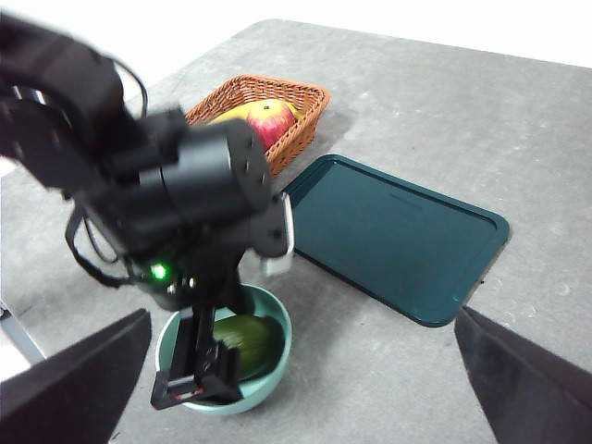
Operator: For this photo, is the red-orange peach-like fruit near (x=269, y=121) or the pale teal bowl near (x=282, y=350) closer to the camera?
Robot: The pale teal bowl
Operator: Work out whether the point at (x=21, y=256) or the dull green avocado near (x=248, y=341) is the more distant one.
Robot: The point at (x=21, y=256)
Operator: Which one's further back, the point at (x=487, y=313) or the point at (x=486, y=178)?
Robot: The point at (x=486, y=178)
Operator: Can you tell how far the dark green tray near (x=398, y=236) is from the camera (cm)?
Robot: 47.6 cm
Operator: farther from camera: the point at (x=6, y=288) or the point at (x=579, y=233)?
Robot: The point at (x=6, y=288)
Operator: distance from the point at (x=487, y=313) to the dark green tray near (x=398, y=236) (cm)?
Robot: 12.4 cm
